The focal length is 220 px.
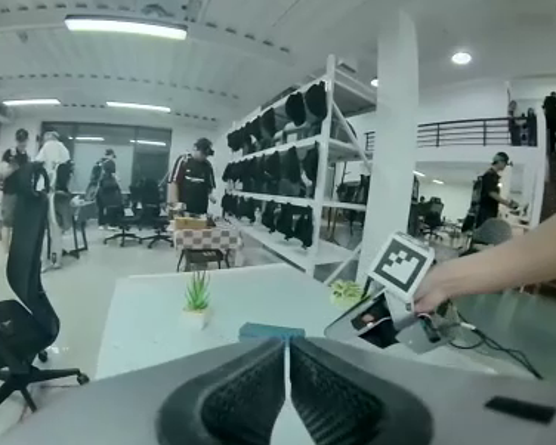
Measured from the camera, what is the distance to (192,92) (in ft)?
12.429

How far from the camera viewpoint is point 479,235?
74.18 inches

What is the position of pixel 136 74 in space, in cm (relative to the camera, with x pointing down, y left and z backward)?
(-249.6, 238.7, -300.7)

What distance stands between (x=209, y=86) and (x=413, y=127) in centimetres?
364.6

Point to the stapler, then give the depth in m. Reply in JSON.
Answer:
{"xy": [269, 330], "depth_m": 0.390}

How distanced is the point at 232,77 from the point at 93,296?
3.627 meters

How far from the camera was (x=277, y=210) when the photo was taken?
1.777 m

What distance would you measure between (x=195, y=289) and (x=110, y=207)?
154.79 inches

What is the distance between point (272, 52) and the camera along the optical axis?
2400mm

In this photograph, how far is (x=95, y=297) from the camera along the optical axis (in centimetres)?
170.5

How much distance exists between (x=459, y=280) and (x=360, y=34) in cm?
278.4

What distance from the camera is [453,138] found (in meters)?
5.323

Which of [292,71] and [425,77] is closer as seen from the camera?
[292,71]

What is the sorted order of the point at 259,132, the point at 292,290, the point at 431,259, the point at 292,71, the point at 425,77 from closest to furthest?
the point at 431,259, the point at 292,290, the point at 259,132, the point at 292,71, the point at 425,77

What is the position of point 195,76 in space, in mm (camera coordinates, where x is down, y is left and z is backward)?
(-2451, 1378, -3232)

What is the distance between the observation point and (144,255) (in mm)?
2979

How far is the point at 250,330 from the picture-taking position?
0.397 meters

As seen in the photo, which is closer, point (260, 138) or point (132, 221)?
point (260, 138)
